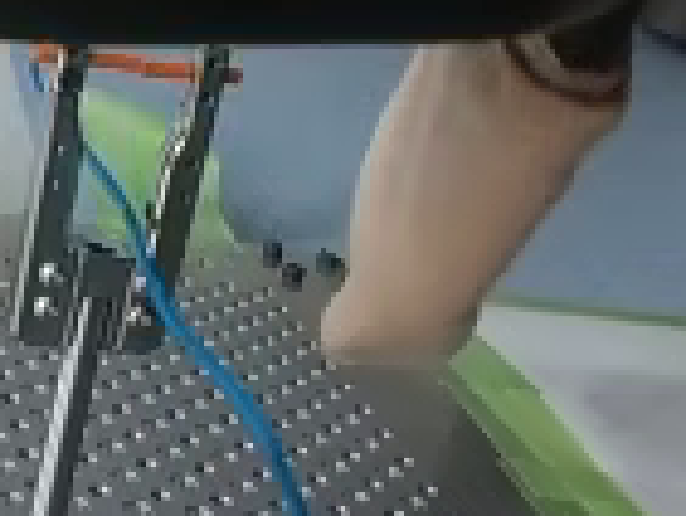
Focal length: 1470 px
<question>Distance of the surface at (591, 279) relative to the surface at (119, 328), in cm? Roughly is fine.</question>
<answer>58cm.</answer>
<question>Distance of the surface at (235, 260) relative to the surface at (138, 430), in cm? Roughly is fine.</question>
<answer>21cm.</answer>
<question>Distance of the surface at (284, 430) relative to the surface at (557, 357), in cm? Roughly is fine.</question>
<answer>20cm.</answer>
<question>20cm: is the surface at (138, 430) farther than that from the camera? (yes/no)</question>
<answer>Yes.</answer>
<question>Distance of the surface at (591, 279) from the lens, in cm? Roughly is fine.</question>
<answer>84cm.</answer>
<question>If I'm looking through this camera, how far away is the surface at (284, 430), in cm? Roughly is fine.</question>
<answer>54cm.</answer>
